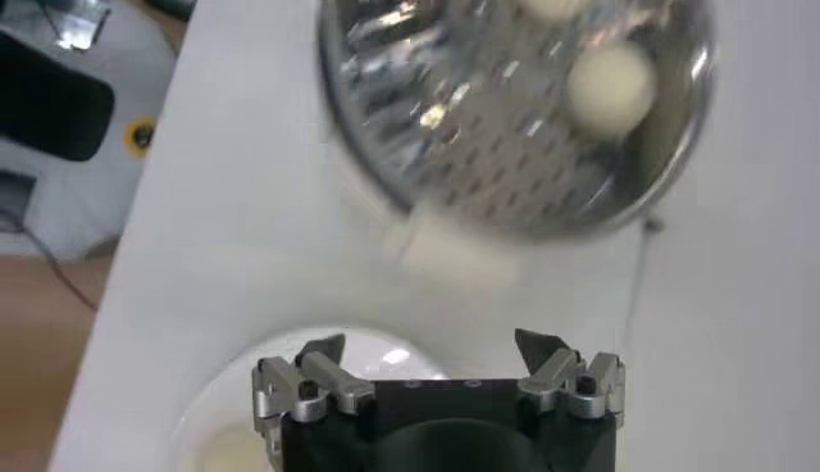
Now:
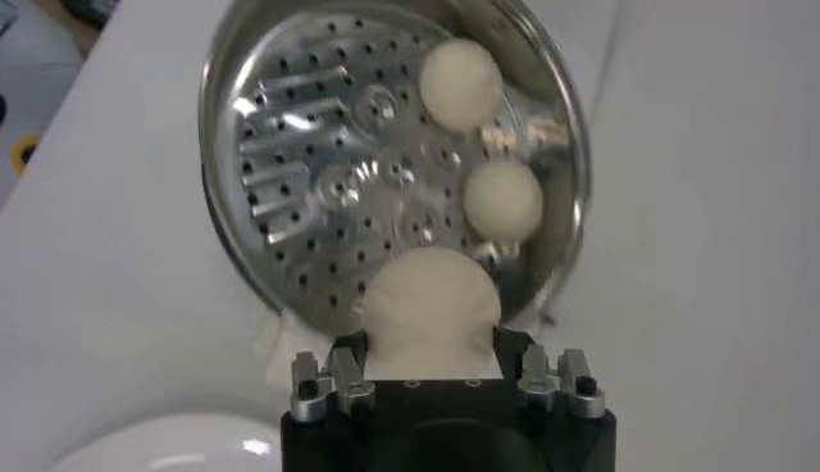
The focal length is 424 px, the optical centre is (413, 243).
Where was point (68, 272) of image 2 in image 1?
[205, 209]
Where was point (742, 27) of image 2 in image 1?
out of view
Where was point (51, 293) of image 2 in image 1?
[194, 228]
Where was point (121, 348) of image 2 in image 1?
[255, 274]
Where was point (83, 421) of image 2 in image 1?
[235, 338]
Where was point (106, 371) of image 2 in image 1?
[247, 294]
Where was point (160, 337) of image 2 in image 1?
[287, 263]
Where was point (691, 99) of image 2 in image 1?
out of view
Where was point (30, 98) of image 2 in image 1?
[132, 87]
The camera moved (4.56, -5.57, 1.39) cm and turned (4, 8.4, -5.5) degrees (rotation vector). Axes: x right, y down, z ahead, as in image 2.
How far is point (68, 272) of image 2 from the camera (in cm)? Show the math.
Match in image 1: (205, 209)
Lens distortion: small
Corrected for the turn = (205, 209) rotated by (-4, -8.4, 5.5) degrees = (126, 212)
Shift in y = 212 - 272 = -60 px
Pixels from centre = 212 - 243 = -31 px
Depth = (focal length * move down - pixels from centre * move ahead) / shift = (424 * (-5.57) - (-31) * 1.39) / (-60) = (-2361.68 - (-43.09)) / (-60) = -2318.59 / (-60) = 38.6 cm
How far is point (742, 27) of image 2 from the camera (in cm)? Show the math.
Match in image 1: out of view, so can't triangulate
Estimated depth: about 49.4 cm
